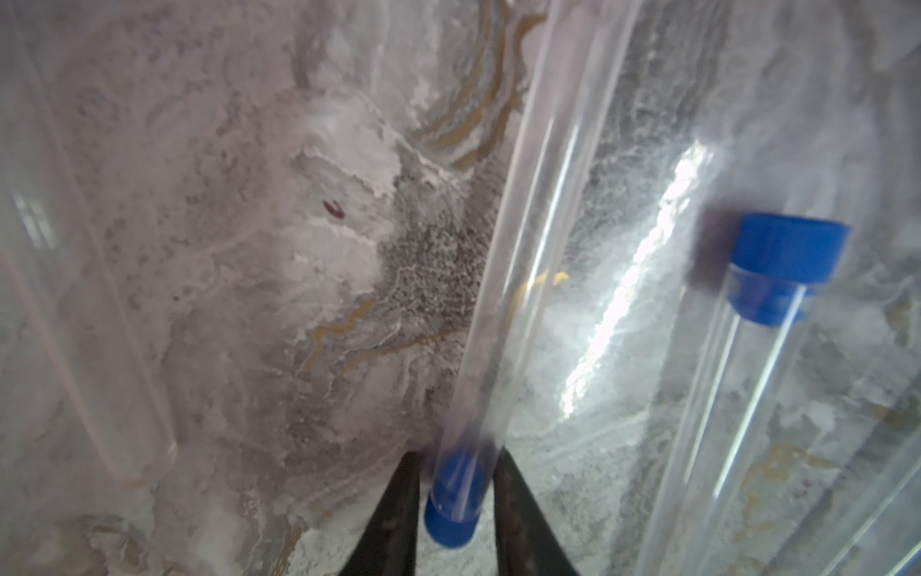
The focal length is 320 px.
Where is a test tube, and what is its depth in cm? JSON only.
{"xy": [583, 46], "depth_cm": 6.2}
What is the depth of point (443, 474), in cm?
9.0
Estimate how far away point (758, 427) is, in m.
0.089
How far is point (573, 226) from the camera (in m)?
0.073
